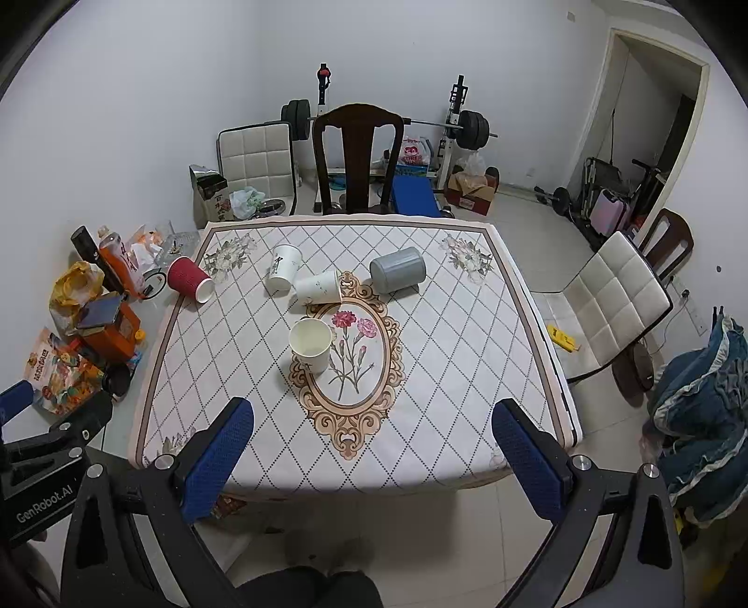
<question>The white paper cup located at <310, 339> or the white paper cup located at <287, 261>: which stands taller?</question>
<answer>The white paper cup located at <310, 339></answer>
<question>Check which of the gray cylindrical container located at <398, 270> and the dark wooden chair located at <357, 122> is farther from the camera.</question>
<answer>The dark wooden chair</answer>
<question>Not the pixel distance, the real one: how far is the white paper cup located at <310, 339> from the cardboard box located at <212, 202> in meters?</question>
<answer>0.995 m</answer>
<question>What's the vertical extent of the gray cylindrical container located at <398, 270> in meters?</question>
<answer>0.080 m</answer>
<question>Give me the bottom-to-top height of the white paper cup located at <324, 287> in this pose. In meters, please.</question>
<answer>0.070 m</answer>
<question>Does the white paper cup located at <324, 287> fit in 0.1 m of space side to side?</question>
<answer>Yes</answer>
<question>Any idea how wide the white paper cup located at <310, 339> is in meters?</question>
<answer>0.070 m</answer>
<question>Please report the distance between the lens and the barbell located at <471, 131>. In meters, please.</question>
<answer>1.701 m</answer>
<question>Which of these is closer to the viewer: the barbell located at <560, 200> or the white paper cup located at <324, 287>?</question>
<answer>The white paper cup</answer>
